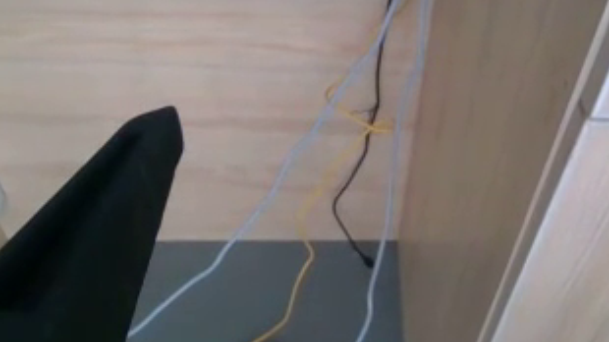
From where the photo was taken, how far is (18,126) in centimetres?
104.5

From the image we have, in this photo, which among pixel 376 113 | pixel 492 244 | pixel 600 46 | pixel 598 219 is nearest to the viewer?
pixel 600 46

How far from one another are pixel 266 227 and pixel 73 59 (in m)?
0.449

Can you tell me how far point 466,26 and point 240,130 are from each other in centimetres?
48.3

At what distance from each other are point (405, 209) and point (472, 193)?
47.9 cm

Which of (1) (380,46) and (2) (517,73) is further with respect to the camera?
(1) (380,46)

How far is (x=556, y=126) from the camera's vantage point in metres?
0.383

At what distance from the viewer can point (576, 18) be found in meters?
0.355

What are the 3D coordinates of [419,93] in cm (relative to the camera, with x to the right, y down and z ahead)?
(16.8, -11.2, 92.9)

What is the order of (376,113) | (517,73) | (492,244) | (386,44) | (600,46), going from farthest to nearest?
(376,113)
(386,44)
(492,244)
(517,73)
(600,46)

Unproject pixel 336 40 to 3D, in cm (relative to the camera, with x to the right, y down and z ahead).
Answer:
(4.5, -17.8, 88.5)

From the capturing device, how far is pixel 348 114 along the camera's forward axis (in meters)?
0.985

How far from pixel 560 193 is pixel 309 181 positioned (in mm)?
733

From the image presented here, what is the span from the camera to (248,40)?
89.6 cm

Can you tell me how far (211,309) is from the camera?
1.143 metres

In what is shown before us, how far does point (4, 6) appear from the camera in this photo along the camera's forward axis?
87.7 cm

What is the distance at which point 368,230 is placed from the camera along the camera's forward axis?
118.7 centimetres

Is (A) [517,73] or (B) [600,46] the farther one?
(A) [517,73]

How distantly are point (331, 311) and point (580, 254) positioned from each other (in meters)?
0.730

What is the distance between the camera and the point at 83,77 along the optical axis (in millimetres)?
963

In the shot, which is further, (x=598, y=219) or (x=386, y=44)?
(x=386, y=44)

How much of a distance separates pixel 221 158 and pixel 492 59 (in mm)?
621

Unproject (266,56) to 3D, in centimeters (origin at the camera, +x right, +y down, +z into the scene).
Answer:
(-5.3, -16.0, 91.5)
